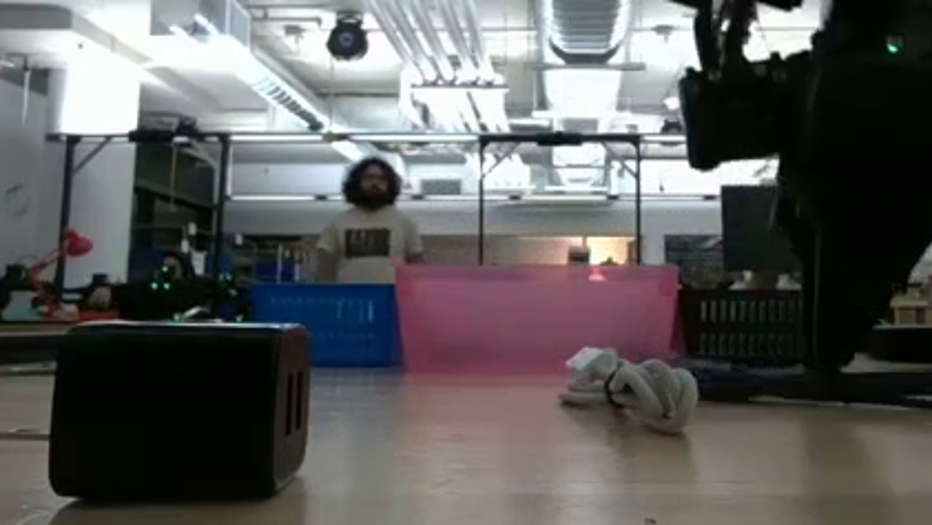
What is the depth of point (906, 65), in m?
0.226
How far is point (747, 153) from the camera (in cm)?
33.9
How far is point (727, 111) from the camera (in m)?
0.306
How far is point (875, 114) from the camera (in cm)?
22.4
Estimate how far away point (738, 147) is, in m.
0.330
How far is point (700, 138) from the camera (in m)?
0.307
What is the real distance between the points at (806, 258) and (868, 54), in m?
0.121
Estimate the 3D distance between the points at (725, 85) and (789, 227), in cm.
8.4
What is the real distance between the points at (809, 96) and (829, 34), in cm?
8.8
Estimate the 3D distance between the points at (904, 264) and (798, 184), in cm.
4.9
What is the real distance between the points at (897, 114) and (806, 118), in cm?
2.7
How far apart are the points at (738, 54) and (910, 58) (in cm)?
7.7
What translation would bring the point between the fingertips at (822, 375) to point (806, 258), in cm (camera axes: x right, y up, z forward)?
0.4, 4.7, 3.3
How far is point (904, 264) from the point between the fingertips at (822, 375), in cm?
5.8
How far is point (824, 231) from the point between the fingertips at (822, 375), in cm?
6.4
